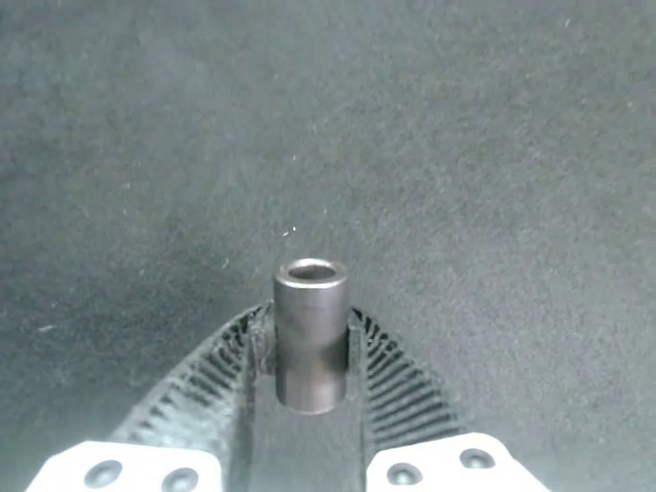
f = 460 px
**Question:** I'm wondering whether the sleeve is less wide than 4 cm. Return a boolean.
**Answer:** True

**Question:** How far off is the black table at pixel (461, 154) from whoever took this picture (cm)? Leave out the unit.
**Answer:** 18.5

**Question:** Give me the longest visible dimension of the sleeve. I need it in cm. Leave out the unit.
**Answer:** 4.1

